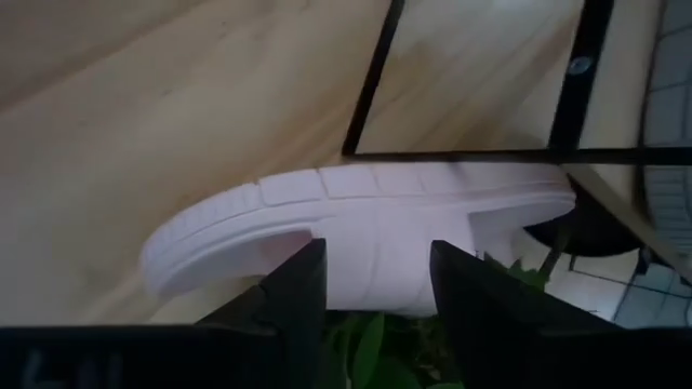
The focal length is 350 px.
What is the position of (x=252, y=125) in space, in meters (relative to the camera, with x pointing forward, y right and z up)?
(0.206, -0.057, 0.042)

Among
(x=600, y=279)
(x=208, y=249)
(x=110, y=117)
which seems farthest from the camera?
(x=600, y=279)

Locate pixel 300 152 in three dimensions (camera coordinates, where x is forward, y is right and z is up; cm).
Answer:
(22.6, -3.1, 2.9)

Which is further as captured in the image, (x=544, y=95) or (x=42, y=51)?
(x=544, y=95)

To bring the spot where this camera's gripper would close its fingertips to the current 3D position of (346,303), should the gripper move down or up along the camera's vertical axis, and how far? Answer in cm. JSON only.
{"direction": "down", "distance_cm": 2.2}

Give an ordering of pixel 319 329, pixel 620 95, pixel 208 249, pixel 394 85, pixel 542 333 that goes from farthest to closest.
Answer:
pixel 394 85 > pixel 620 95 > pixel 208 249 > pixel 319 329 > pixel 542 333

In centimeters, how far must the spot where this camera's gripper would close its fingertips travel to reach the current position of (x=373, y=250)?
2.4

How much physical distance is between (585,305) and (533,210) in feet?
1.340

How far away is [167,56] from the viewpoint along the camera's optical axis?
177 mm

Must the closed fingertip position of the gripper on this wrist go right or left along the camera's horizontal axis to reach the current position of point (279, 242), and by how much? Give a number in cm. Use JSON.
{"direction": "left", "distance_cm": 3.5}

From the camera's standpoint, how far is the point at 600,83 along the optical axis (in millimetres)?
135

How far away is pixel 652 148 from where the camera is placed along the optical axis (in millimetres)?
112

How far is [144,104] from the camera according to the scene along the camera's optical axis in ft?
0.566

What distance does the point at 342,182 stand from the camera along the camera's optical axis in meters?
0.139

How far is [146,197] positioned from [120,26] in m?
0.082

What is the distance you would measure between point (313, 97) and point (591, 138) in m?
0.156

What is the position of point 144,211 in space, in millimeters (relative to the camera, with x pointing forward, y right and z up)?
(173, -102, -7)

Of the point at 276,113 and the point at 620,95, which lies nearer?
the point at 620,95

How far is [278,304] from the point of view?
66mm

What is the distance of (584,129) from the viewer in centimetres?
13.2

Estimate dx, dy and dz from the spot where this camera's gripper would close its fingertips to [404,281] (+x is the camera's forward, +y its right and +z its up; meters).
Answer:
(0.028, 0.012, -0.014)

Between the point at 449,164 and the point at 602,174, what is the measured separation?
2.52 inches

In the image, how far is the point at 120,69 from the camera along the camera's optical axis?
0.544 ft

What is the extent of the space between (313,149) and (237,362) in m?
0.196

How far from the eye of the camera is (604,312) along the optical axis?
0.563 meters

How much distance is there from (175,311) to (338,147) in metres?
0.141
